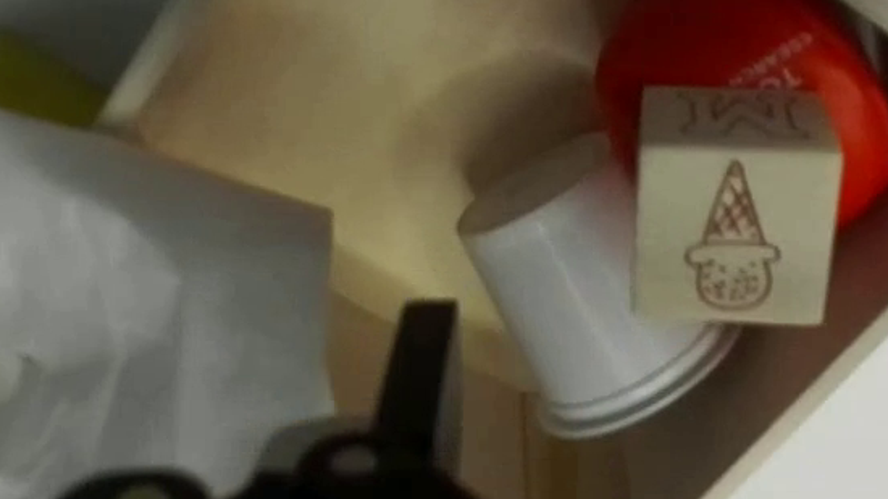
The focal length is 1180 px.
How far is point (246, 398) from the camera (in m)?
0.149
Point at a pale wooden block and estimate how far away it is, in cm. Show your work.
Pixel: (738, 184)
Edges: (734, 322), (742, 90)
Size in pixels = √((742 − 734)² + (322 − 90)²) = 232 px
Real size ≈ 3.6 cm
Depth = focal length × real size ÷ size in pixels = 1180 × 3.6 ÷ 232 = 18.3 cm
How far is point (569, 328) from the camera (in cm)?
21.2
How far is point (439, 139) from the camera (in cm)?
24.0
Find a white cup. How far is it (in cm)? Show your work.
Pixel: (544, 225)
Edges: (505, 178), (659, 409)
Size in pixels = √((659 − 505)² + (409 − 178)²) = 278 px
Real size ≈ 5.2 cm
Depth = focal length × real size ÷ size in pixels = 1180 × 5.2 ÷ 278 = 22.1 cm
